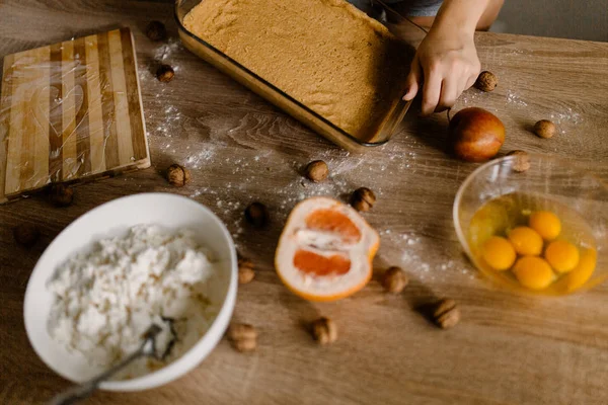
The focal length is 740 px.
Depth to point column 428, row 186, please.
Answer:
88.8 cm.
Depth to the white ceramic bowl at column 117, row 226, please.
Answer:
82.0 cm.
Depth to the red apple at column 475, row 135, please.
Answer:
87.3 cm.
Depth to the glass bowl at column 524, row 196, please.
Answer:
86.5 cm.
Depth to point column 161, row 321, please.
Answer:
76.1 cm.
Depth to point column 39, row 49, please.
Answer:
100.4 cm.
